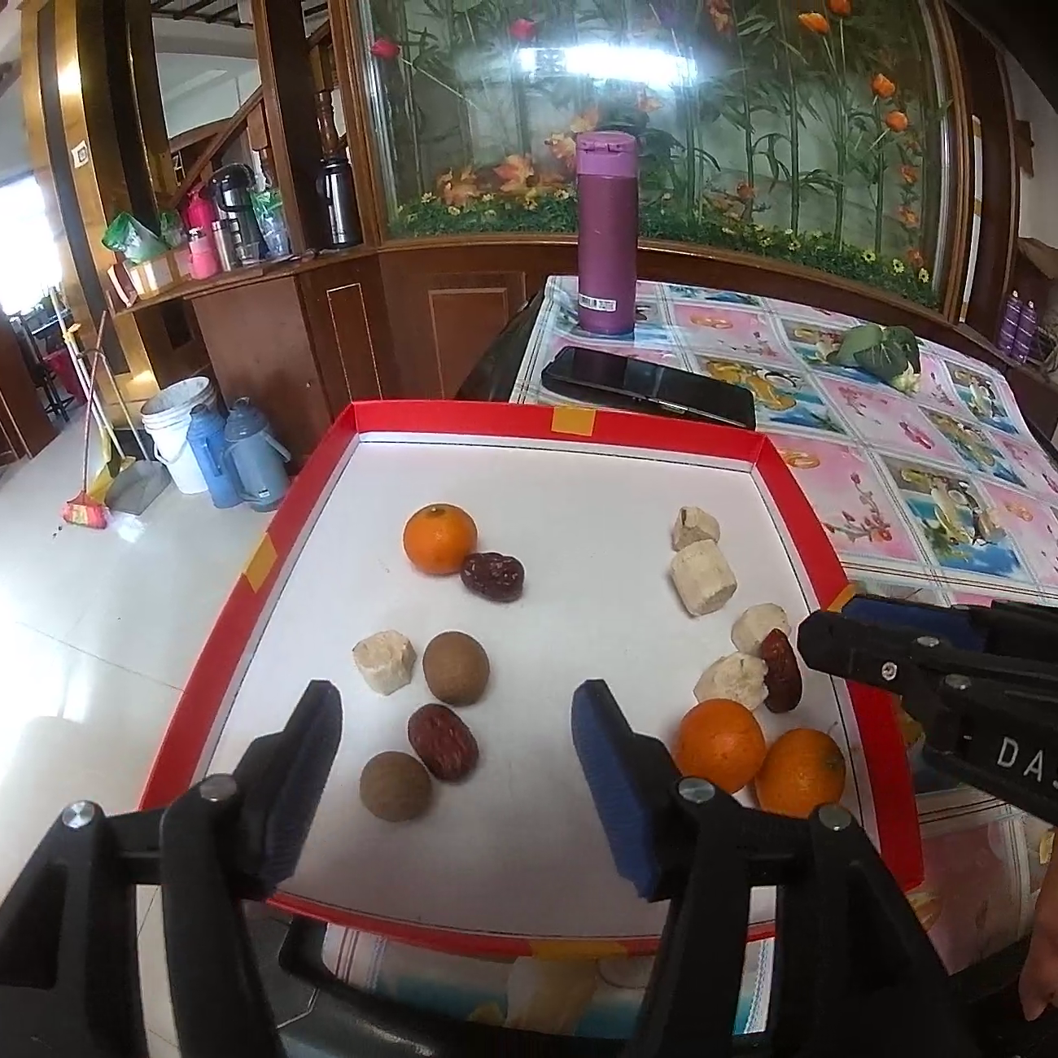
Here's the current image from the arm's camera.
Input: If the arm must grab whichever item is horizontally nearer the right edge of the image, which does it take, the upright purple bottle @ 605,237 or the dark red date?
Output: the upright purple bottle
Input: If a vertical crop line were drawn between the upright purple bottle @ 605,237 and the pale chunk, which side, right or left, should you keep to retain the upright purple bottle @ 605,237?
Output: right
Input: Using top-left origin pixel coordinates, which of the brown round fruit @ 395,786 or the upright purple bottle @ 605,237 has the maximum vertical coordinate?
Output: the brown round fruit
